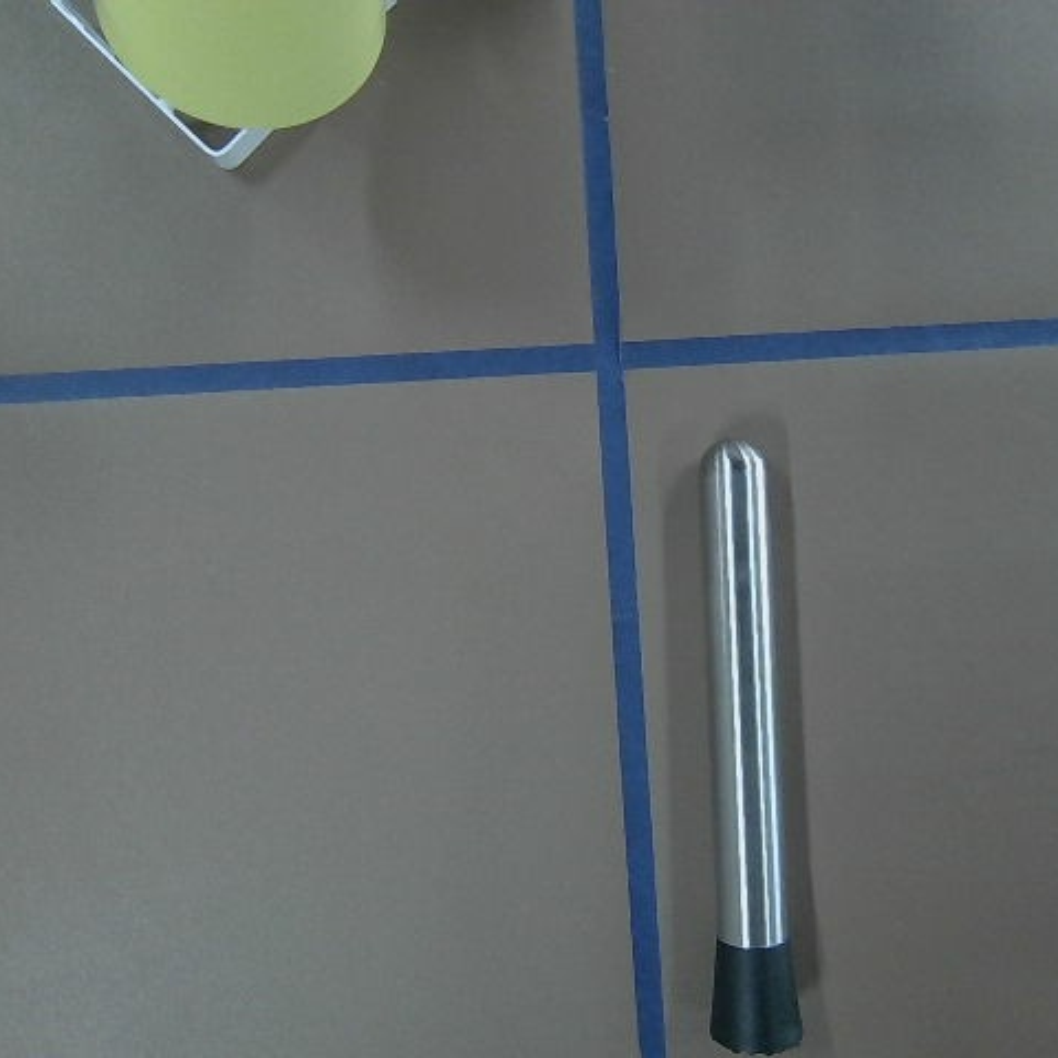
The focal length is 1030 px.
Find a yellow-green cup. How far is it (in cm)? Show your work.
Position in the image: (241, 65)
Endpoints: (124, 63), (373, 63)
Span in the image = 373 - 124 = 249 px
Real span ≈ 6.5 cm
Depth = focal length * real span / span in the image = 1030 * 6.5 / 249 = 26.9 cm
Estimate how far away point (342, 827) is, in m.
0.366
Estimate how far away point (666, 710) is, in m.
0.371
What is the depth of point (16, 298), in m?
0.356
